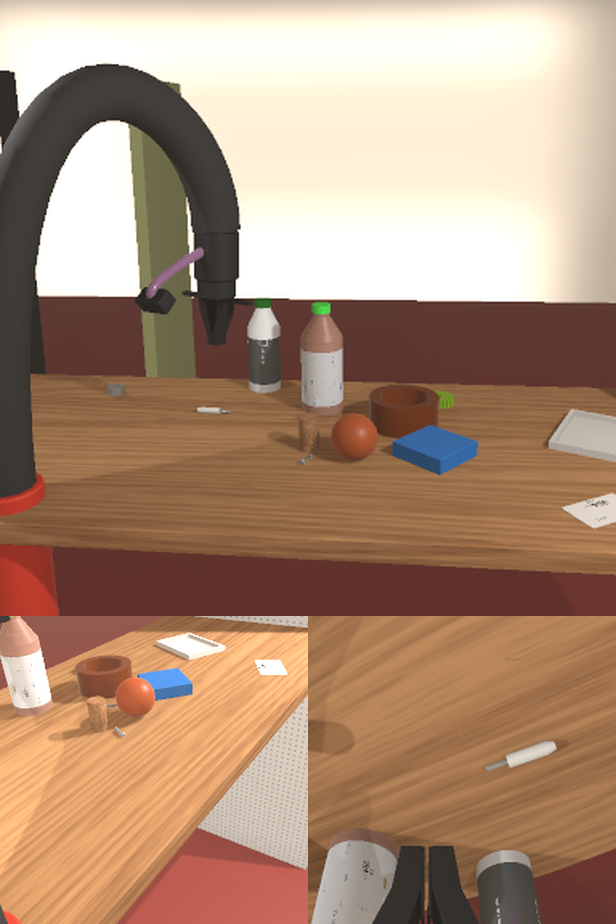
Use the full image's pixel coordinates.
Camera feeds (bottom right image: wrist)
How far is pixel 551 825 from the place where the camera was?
0.343 meters

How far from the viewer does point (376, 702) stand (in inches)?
9.83

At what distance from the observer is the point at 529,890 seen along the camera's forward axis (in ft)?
1.082

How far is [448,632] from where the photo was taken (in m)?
0.222

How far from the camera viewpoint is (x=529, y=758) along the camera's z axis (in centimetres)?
27.6

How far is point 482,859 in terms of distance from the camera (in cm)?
36.6

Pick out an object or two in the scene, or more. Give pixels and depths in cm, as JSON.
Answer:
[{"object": "bottle", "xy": [347, 907], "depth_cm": 26.4}, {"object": "plug", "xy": [525, 755], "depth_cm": 27.6}]

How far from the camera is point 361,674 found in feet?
0.772

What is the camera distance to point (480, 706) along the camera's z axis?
10.16 inches
